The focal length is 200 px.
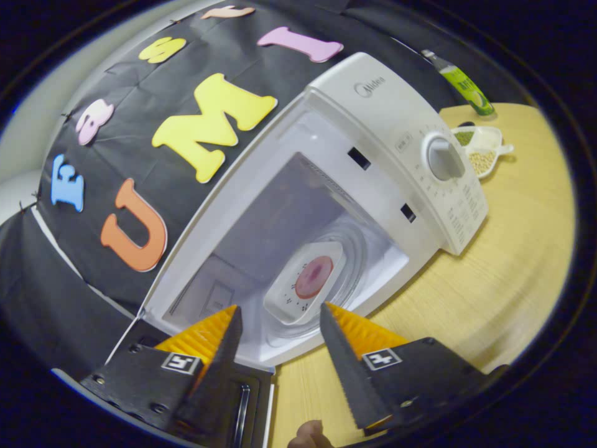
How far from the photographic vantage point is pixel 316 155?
0.156 m

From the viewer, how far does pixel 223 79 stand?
1.403 feet

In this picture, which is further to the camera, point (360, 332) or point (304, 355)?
point (304, 355)

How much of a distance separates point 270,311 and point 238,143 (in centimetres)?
47.5

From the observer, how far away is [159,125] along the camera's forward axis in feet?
1.478

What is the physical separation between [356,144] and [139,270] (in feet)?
2.417

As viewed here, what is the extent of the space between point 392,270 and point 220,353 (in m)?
0.213

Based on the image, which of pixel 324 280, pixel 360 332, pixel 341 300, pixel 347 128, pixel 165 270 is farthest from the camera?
pixel 324 280

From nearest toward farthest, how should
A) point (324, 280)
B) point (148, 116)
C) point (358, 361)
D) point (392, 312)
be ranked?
point (358, 361) < point (392, 312) < point (324, 280) < point (148, 116)

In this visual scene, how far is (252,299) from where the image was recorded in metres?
0.434

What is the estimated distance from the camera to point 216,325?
99 mm

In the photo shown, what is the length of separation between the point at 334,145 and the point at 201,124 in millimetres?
508

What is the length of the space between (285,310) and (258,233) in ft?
0.890

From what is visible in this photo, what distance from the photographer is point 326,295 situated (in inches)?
11.22

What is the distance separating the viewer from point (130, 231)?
48.6cm

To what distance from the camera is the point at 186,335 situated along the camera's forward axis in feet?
0.265

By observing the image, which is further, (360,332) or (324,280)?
(324,280)

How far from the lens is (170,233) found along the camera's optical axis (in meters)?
0.513

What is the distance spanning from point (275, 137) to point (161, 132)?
0.564 m

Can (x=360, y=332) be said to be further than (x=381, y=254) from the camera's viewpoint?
No

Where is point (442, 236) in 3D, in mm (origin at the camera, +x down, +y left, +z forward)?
(13, -156, 175)

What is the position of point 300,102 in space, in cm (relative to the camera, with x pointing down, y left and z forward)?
(-11.2, -0.5, 13.6)

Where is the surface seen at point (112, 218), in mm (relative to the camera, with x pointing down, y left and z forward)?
(-26, 622, 462)
